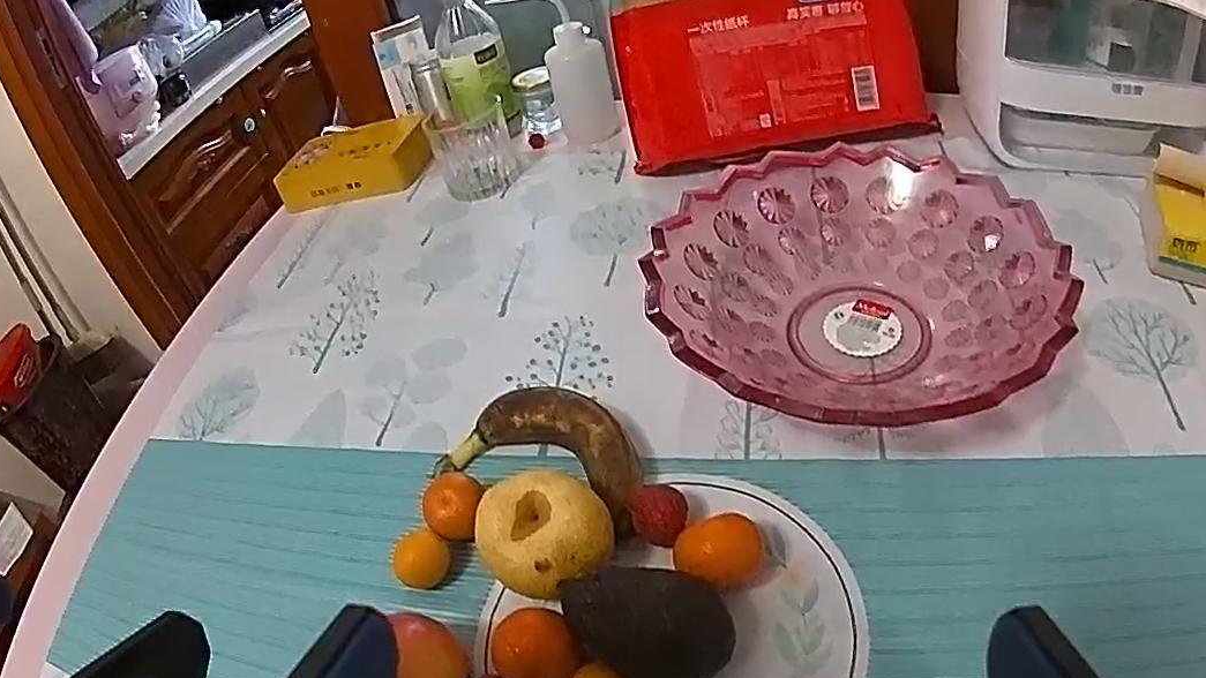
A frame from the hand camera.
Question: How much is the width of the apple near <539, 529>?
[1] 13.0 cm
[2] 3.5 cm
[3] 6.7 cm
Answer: [3]

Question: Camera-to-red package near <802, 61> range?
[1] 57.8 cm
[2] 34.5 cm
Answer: [1]

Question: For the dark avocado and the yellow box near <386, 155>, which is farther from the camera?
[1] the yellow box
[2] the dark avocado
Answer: [1]

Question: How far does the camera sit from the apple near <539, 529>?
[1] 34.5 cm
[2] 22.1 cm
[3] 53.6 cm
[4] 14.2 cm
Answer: [1]

